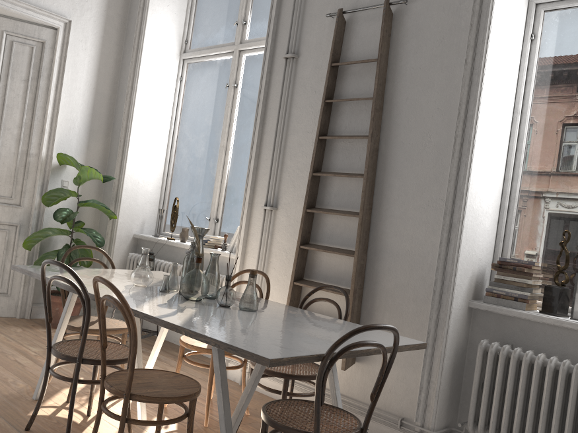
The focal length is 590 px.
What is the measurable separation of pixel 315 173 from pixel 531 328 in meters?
1.67

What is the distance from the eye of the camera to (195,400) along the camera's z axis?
2.63 meters

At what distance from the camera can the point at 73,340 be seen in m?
3.22

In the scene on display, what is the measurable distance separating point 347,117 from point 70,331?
10.6ft

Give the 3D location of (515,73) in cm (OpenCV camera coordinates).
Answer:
(142, -90, 372)

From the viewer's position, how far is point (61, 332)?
336cm

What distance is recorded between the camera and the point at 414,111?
3.69 meters

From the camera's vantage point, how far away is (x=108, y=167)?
6.09 m

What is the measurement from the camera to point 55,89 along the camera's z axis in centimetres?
562

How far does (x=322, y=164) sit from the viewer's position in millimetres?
4133

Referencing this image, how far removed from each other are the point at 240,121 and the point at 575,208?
3.09 m

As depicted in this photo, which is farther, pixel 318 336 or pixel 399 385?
pixel 399 385

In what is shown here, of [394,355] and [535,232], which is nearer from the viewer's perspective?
[394,355]

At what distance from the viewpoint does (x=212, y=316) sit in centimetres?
271

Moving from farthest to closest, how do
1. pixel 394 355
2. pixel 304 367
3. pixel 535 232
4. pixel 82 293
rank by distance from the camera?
1. pixel 535 232
2. pixel 304 367
3. pixel 82 293
4. pixel 394 355

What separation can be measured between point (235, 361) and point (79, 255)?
2.22 m

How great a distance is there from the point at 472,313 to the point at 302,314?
113 centimetres

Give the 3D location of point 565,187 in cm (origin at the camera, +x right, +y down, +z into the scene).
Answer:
(165, -18, 354)

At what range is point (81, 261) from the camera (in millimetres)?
5693

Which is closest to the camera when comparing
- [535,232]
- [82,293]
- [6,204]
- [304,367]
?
[82,293]

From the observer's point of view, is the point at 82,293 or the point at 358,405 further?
the point at 358,405

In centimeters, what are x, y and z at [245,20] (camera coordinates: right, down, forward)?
(-42, -188, 561)

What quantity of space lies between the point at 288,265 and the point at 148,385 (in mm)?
1814
